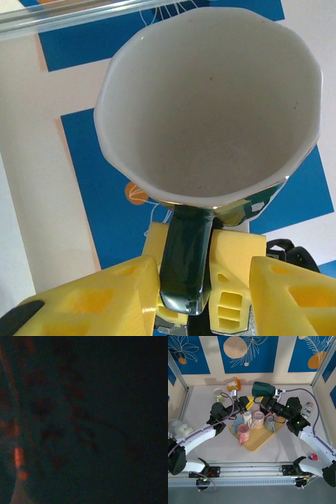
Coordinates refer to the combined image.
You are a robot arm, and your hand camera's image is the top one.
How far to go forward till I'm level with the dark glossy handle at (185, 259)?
0.6 centimetres
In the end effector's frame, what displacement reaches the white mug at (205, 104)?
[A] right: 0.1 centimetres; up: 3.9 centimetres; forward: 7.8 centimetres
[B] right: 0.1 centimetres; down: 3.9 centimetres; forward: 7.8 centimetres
A
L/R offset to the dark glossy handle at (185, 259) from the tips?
left: 0.7 centimetres
